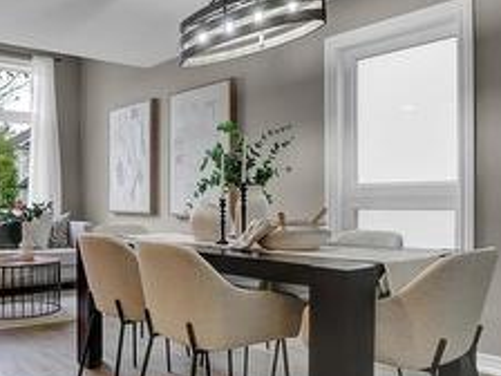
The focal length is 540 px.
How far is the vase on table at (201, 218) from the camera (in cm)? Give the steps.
Endpoints: (203, 201), (203, 241)
True span ≈ 20.6 cm
Span in the image = 241 − 201 = 40 px
Depth = focal length × true span / span in the image = 540 × 20.6 / 40 = 278.1 cm
